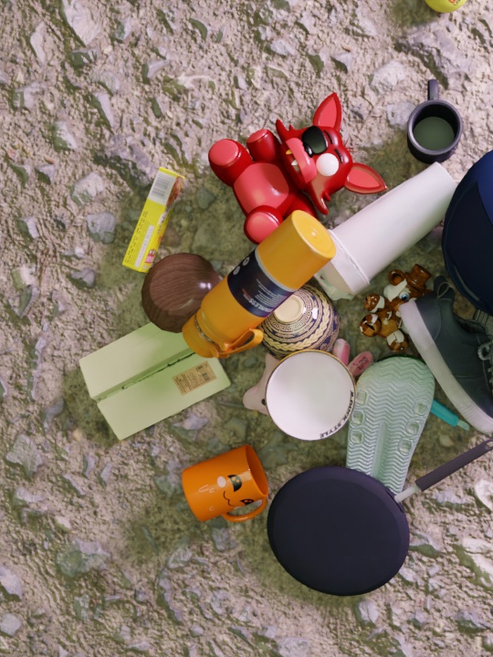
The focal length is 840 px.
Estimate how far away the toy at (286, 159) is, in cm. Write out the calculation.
Edge pixels: (245, 234), (381, 176)
Physical size across the view ≈ 19.8 cm
Size in pixels = sqrt((381 - 245)^2 + (234 - 176)^2) = 148 px
Distance from the camera = focal length * physical size / size in pixels = 840 * 19.8 / 148 = 112.4 cm
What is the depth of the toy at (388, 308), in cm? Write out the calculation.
Edge pixels: (423, 267), (391, 350)
Physical size across the view ≈ 12.1 cm
Size in pixels = sqrt((423 - 391)^2 + (350 - 267)^2) = 89 px
Distance from the camera = focal length * physical size / size in pixels = 840 * 12.1 / 89 = 114.2 cm
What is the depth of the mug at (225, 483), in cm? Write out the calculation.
Edge pixels: (188, 503), (265, 473)
Physical size across the view ≈ 11.5 cm
Size in pixels = sqrt((265 - 188)^2 + (503 - 473)^2) = 83 px
Distance from the camera = focal length * physical size / size in pixels = 840 * 11.5 / 83 = 116.4 cm
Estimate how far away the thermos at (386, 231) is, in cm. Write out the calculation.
Edge pixels: (320, 285), (448, 173)
Physical size across the view ≈ 22.8 cm
Size in pixels = sqrt((448 - 320)^2 + (285 - 173)^2) = 170 px
Distance from the camera = focal length * physical size / size in pixels = 840 * 22.8 / 170 = 112.7 cm
